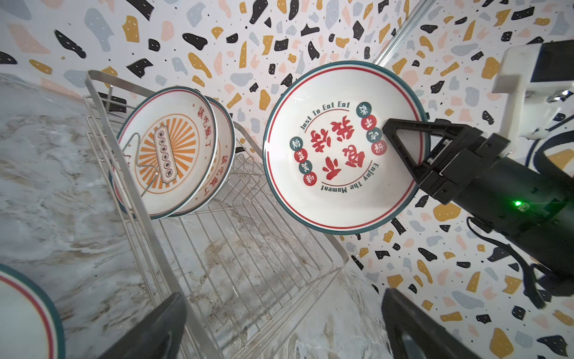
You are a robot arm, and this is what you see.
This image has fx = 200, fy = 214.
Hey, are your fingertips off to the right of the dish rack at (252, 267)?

yes

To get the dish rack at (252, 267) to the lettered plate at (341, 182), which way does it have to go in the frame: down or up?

up

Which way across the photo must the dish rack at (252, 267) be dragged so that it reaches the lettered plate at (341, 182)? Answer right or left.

right

